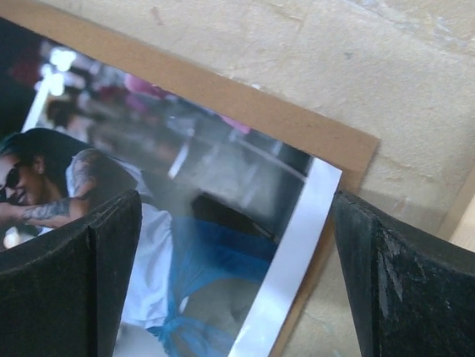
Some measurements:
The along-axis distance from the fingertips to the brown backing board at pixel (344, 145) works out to 0.028 m.
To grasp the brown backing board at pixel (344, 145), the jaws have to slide right.
